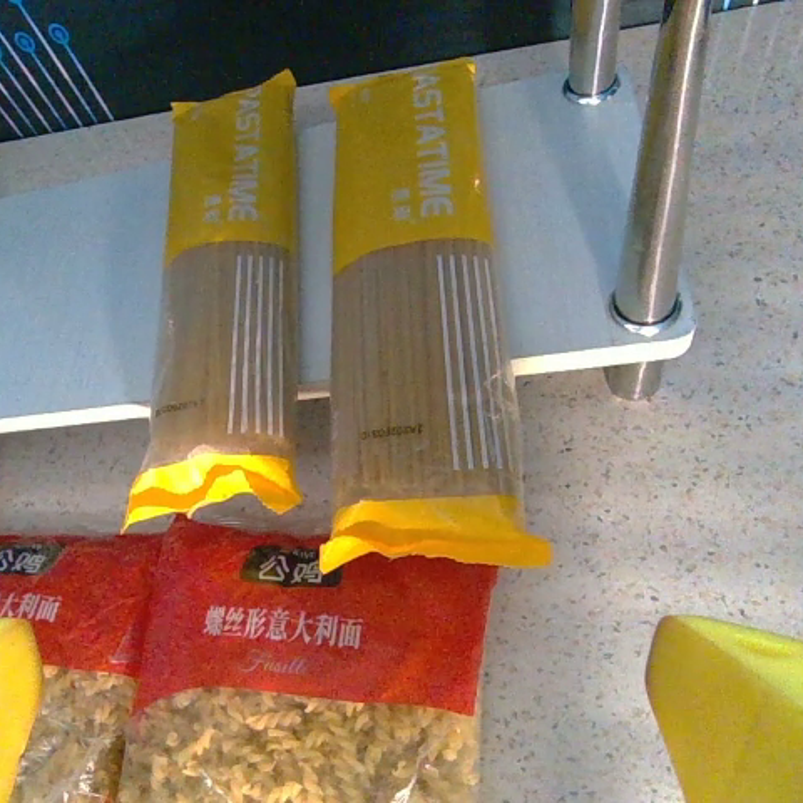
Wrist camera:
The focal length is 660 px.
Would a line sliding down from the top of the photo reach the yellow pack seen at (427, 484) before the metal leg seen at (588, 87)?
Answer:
no
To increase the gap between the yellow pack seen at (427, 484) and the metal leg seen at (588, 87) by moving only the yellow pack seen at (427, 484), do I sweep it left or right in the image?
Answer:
left
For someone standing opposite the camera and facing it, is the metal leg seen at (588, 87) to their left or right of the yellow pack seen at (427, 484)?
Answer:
left
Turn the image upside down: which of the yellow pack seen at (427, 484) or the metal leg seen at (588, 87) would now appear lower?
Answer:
the metal leg
